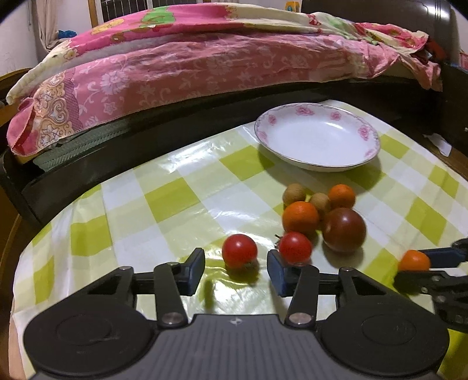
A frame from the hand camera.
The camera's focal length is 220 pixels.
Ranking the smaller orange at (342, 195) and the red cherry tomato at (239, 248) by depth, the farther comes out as the smaller orange.
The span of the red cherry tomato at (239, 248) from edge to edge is 28 millimeters.
